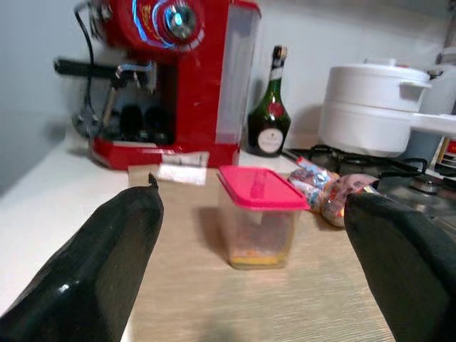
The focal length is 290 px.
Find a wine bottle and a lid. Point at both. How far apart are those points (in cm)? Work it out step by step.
Wine bottle: at (268, 122), depth ≈ 62.3 cm
Lid: at (254, 188), depth ≈ 25.0 cm
Gap across the image ≈ 13.4 cm
Depth gap = 62.3 - 25.0 = 37.3 cm
Straight-line distance = √(gap across the image² + depth gap²) = √(13.4² + 37.3²) = 39.6 cm
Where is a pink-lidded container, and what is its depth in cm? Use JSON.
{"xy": [260, 206], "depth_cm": 22.4}
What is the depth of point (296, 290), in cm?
22.7
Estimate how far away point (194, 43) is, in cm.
42.4
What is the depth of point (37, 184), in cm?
36.6
